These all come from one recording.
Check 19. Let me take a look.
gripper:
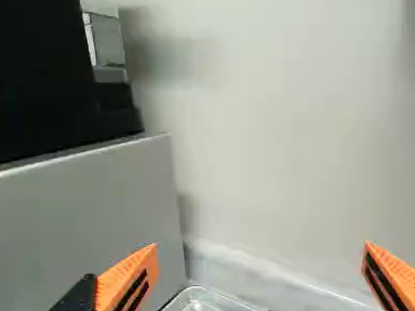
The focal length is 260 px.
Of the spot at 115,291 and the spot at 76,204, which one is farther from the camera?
Checking the spot at 76,204 against the spot at 115,291, the farther from the camera turns out to be the spot at 76,204.
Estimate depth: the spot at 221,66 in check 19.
The spot at 221,66 in check 19 lies at roughly 41.3 centimeters from the camera.
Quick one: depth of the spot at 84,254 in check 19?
Looking through the camera, the spot at 84,254 in check 19 is about 32.5 centimeters away.
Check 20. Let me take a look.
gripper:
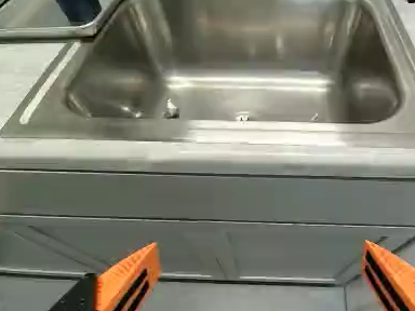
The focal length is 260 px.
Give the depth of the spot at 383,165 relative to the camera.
The camera sees the spot at 383,165 at a depth of 30.1 centimeters.
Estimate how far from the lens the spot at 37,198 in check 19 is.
The distance between the lens and the spot at 37,198 in check 19 is 28.4 centimeters.
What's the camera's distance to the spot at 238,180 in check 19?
The spot at 238,180 in check 19 sits 44.3 centimeters from the camera.
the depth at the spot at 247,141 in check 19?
The distance from the camera to the spot at 247,141 in check 19 is 41.3 centimeters.
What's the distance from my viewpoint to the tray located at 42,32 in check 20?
Judging by eye, the tray located at 42,32 in check 20 is 56.2 centimeters from the camera.
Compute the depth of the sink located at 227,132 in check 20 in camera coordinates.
The distance from the camera to the sink located at 227,132 in check 20 comes out to 36.5 centimeters.
